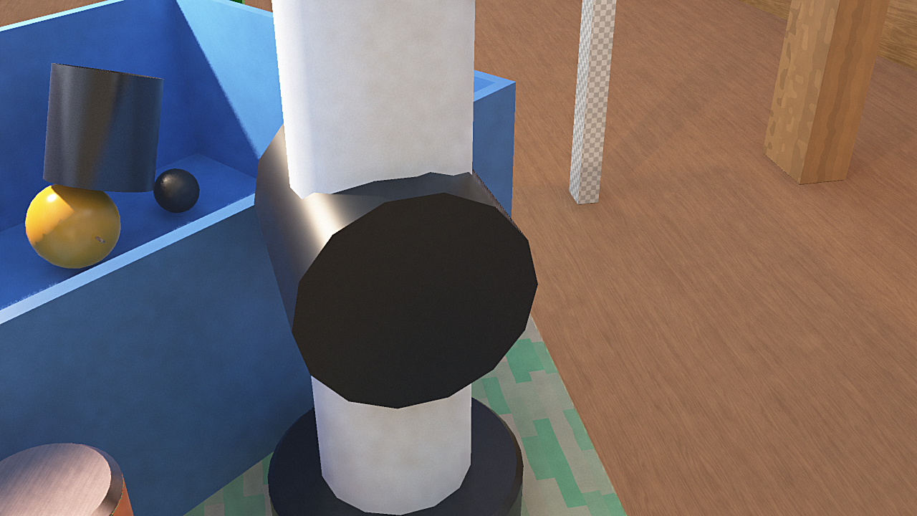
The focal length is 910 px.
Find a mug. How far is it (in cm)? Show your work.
Position in the image: (102, 129)
Edges: (96, 190), (107, 70)
Apparent span = sqrt((107 - 96)^2 + (190 - 70)^2) = 121 px
True span: about 9.0 cm
Depth = focal length * true span / apparent span = 910 * 9.0 / 121 = 67.7 cm
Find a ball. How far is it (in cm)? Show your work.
Position in the image: (176, 190)
Edges: (176, 168), (176, 212)
Apparent span = 212 - 168 = 44 px
True span: about 3.8 cm
Depth = focal length * true span / apparent span = 910 * 3.8 / 44 = 78.6 cm
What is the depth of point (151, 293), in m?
0.452
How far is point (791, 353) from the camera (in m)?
1.943
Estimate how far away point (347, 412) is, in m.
0.448
